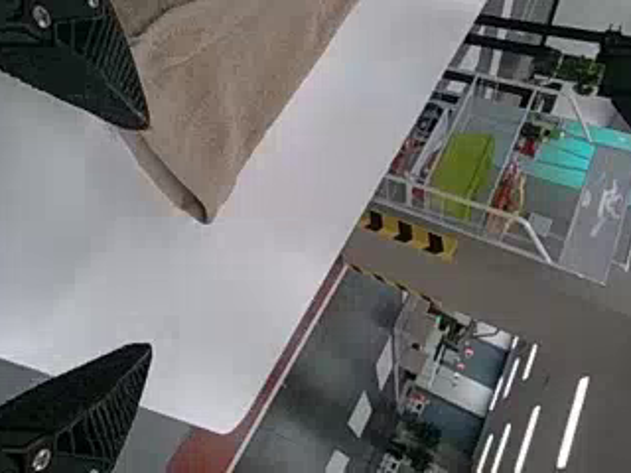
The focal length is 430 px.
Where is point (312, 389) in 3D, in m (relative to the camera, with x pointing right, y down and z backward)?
(-0.028, 1.413, -3.958)

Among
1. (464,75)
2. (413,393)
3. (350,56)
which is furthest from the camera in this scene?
(413,393)

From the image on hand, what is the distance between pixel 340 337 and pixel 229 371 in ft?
12.37

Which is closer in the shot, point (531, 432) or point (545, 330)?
point (545, 330)

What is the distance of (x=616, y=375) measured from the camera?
2565 millimetres

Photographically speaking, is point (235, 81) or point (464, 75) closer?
point (235, 81)

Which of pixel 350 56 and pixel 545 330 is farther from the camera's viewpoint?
pixel 545 330

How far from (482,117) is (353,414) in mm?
5350

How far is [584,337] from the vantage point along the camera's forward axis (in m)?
2.41

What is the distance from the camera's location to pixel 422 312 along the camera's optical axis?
7245 millimetres

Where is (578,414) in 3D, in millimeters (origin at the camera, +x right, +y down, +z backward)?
(3460, 2348, -5551)

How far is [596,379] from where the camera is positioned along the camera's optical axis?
5497 millimetres

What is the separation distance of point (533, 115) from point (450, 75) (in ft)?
1.71

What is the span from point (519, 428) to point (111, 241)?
32.396ft

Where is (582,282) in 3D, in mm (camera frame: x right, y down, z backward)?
(1364, 237, -2157)

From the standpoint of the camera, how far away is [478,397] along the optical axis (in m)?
13.22

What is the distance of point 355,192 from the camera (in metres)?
0.66

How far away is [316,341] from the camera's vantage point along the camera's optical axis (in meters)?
3.52

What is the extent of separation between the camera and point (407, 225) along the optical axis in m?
2.49

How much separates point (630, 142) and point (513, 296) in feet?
4.00

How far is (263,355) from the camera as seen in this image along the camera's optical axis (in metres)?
0.56

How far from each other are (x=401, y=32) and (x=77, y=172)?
0.49 meters

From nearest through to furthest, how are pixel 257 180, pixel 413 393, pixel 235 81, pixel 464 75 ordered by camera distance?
1. pixel 235 81
2. pixel 257 180
3. pixel 464 75
4. pixel 413 393
